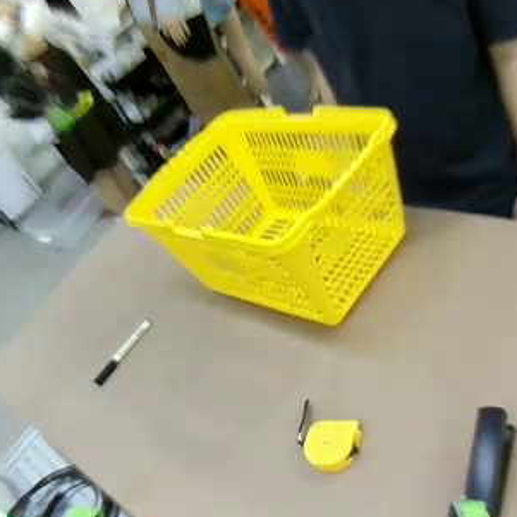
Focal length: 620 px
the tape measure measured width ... 2.5 inches
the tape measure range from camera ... 26.4 inches
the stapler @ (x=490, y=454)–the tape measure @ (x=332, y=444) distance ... 7.3 inches
